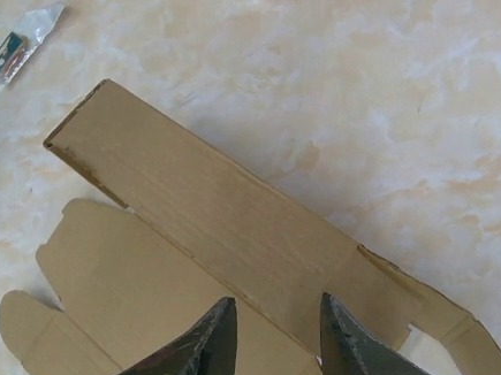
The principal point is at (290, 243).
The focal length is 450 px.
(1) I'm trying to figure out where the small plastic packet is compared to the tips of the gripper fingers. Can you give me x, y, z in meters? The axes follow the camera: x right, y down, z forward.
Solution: (-0.230, -0.211, 0.253)
